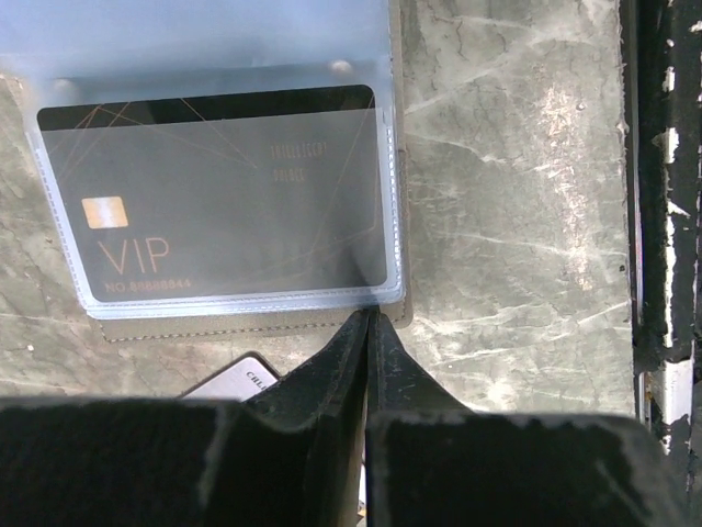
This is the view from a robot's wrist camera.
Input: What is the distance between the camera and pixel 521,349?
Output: 161 mm.
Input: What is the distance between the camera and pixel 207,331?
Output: 164 mm.
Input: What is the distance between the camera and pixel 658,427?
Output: 172 mm.
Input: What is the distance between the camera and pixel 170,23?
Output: 118 mm.
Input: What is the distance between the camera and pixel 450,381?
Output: 169 mm.
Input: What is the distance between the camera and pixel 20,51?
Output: 126 mm.
